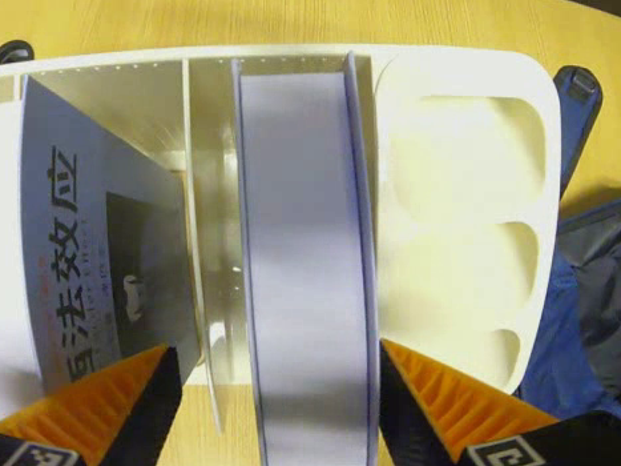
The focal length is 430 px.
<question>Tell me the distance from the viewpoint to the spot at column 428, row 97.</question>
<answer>around 6.8 inches</answer>
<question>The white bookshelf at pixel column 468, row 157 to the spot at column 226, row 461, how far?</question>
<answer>around 14.6 inches</answer>
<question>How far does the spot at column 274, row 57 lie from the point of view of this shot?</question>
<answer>around 6.3 inches</answer>
